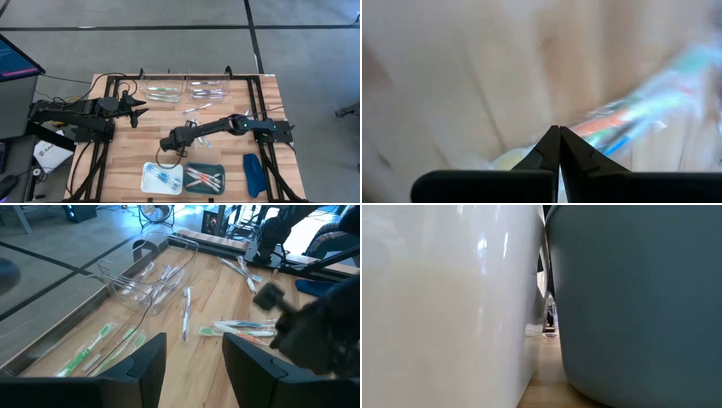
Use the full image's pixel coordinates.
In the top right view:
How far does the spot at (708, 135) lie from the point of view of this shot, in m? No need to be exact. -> That's 0.24 m.
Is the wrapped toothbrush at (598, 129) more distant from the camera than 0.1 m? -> yes
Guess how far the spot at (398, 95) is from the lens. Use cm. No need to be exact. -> 11 cm from the camera.
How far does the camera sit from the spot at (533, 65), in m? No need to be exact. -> Around 0.12 m.
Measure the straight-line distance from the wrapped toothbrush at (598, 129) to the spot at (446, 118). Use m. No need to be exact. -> About 0.13 m apart.
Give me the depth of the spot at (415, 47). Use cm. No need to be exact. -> It's about 10 cm away.
